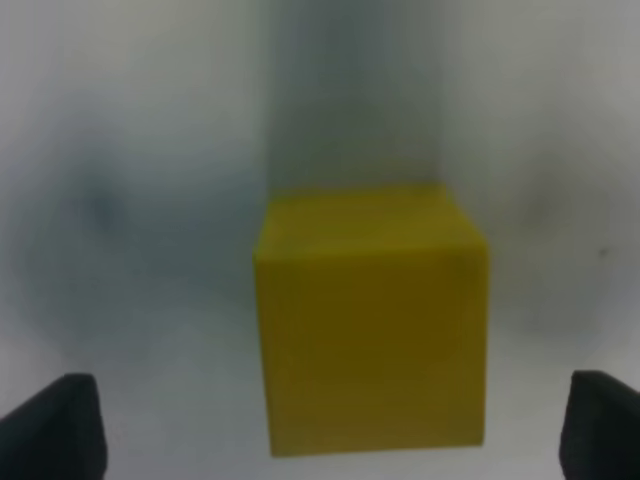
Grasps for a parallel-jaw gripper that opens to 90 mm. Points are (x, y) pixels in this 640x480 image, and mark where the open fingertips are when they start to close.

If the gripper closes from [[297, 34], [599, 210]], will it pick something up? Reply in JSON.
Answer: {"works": false, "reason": "slips"}

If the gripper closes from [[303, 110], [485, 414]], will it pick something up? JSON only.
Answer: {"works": true}

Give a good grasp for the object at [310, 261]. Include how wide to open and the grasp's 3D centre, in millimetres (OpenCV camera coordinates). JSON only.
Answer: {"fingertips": [[223, 299], [525, 286]], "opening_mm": 68, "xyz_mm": [11, 11, 137]}

